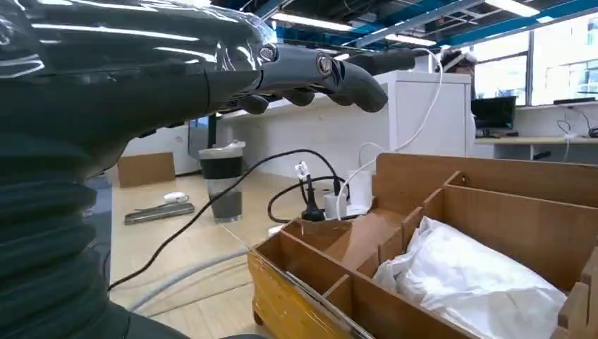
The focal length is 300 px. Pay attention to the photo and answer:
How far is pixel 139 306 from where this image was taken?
31.1 cm

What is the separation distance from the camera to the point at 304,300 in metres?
0.185

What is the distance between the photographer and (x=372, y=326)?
0.175 m

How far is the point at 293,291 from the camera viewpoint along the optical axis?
0.648 feet
